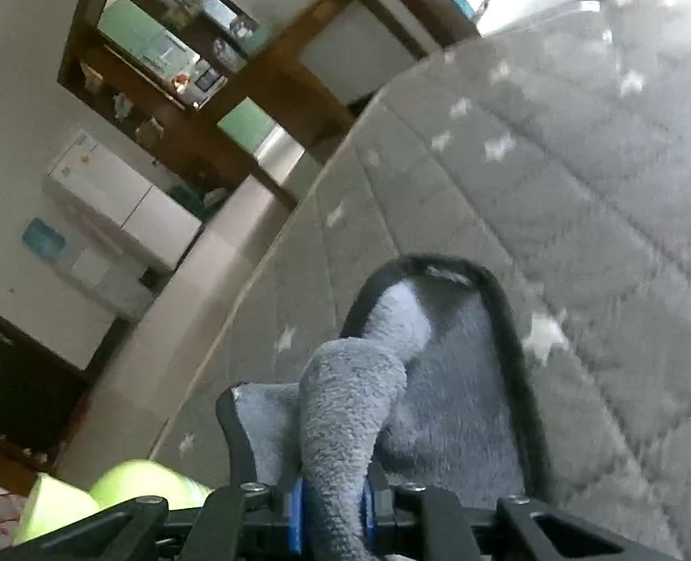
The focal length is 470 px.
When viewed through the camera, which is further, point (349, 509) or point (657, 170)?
point (657, 170)

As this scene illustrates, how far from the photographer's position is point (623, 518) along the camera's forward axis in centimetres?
11.3

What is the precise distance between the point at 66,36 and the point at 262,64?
105.40 inches

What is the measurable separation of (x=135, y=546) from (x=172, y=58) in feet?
13.72

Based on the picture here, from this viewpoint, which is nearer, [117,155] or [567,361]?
[567,361]

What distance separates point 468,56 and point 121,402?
3.22m

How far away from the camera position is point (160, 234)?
3.63 m

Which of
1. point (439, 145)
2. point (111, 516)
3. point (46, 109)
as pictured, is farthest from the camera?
point (46, 109)

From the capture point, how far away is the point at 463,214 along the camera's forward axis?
27.3 centimetres

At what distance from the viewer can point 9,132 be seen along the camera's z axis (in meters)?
3.17

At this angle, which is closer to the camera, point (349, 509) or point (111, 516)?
point (111, 516)

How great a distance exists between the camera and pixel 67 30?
2.99 m

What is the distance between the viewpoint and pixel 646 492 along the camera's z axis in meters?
0.11

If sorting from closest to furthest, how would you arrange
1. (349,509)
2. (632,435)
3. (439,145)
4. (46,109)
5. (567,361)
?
(349,509) → (632,435) → (567,361) → (439,145) → (46,109)

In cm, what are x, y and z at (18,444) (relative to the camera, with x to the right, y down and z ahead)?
(-295.0, 137.0, 332.7)

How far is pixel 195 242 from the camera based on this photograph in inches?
149.35

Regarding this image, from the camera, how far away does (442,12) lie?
1951 millimetres

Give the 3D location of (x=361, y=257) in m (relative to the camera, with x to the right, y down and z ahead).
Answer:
(0.011, -0.016, 0.324)

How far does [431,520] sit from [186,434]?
0.31 m

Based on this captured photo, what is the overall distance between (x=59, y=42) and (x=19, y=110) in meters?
0.68

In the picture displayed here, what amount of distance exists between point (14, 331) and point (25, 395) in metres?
0.58

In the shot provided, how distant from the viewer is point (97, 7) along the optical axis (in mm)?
2756

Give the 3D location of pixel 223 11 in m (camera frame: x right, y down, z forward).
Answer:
(-0.721, -1.704, 2.543)
